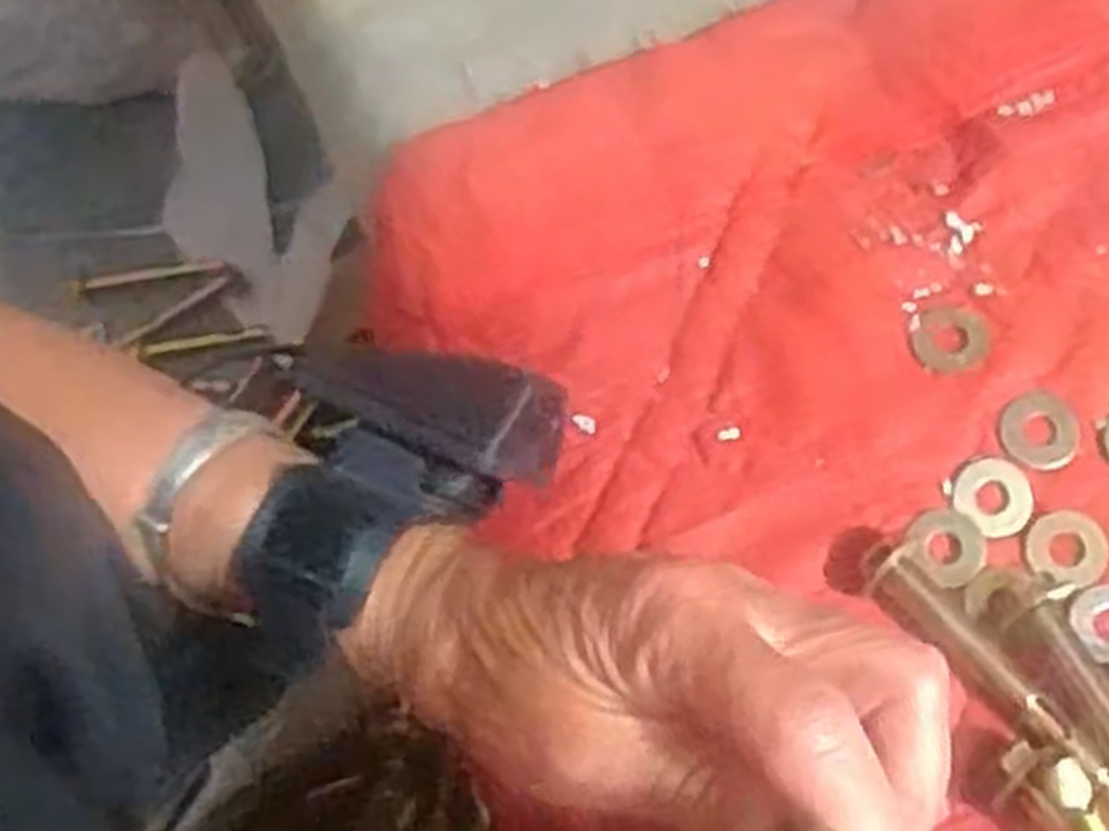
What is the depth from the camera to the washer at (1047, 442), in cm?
39.0
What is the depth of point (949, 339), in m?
0.400
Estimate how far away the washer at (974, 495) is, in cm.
38.4
